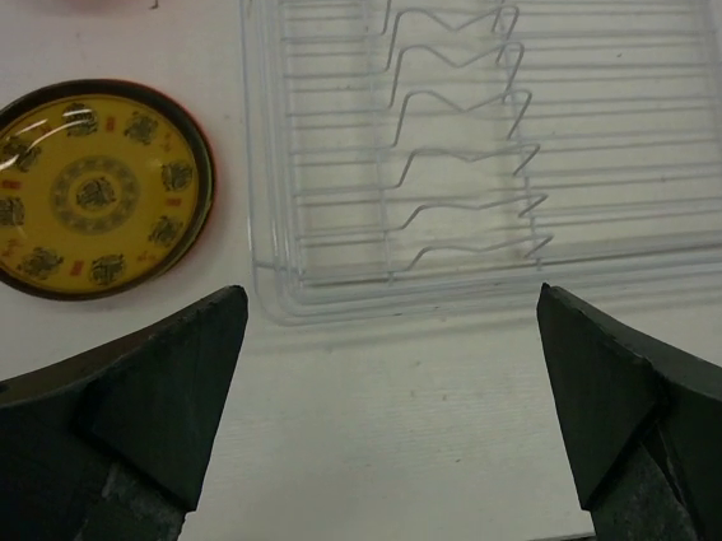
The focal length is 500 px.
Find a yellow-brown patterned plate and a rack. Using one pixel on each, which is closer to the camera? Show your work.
Yellow-brown patterned plate: pixel (108, 172), depth ≈ 33.6 cm
Rack: pixel (493, 113), depth ≈ 40.2 cm
Comparison: 33.6 < 40.2
Closer: yellow-brown patterned plate
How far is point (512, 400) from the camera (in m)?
0.372
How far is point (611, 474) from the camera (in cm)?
9.6
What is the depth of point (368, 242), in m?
0.374
